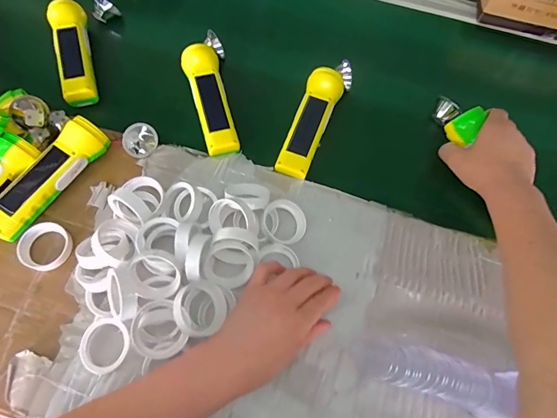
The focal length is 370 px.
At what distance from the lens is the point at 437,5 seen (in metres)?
0.583

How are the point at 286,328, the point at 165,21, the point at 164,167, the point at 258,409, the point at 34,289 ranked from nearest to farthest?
the point at 286,328, the point at 258,409, the point at 34,289, the point at 164,167, the point at 165,21

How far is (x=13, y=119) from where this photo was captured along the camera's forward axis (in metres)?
0.443

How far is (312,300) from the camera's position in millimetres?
372

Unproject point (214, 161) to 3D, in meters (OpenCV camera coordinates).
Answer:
(-0.082, -0.062, 0.474)

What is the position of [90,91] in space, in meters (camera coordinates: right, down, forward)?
(-0.252, -0.158, 0.493)

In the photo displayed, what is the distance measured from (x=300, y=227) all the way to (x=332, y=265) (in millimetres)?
59

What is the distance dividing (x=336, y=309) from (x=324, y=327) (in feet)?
0.097

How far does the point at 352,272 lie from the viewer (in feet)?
1.410

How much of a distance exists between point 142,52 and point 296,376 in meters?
0.717

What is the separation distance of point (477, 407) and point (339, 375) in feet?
0.462

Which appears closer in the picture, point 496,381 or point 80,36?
point 496,381

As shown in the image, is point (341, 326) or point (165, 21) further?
point (165, 21)

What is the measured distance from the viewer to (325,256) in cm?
43.7

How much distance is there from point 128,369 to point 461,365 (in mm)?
343

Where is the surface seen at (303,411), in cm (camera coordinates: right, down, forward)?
(2.5, 20.6, 37.5)

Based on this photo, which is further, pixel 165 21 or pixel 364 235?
pixel 165 21

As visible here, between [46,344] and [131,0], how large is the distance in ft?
2.066

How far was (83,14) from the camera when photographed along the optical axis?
0.533 m

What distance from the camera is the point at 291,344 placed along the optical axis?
1.125ft

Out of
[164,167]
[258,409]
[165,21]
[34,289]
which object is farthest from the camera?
[165,21]

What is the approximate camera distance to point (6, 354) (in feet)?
1.221

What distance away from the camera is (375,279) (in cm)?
42.7
